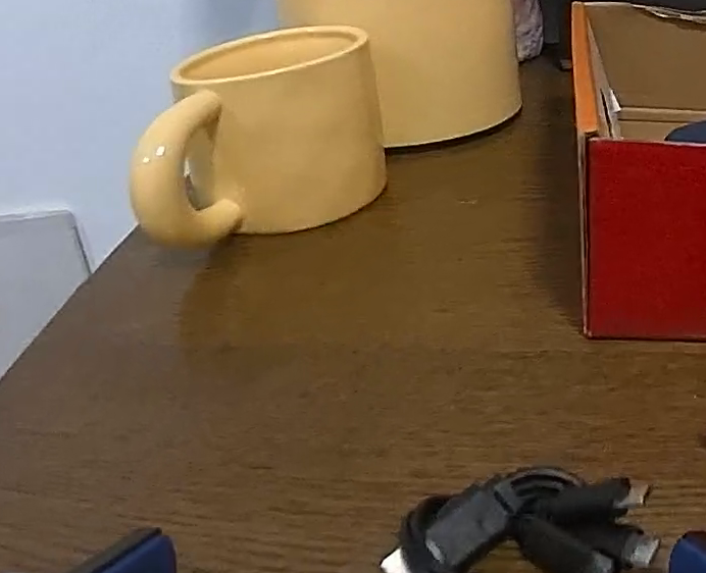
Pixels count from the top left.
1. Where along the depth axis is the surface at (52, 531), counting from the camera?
about 206 mm
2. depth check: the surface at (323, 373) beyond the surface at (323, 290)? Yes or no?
no
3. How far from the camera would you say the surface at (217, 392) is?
about 254 mm
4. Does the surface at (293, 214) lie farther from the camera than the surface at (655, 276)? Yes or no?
yes
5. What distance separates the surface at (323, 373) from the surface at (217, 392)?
about 37 mm
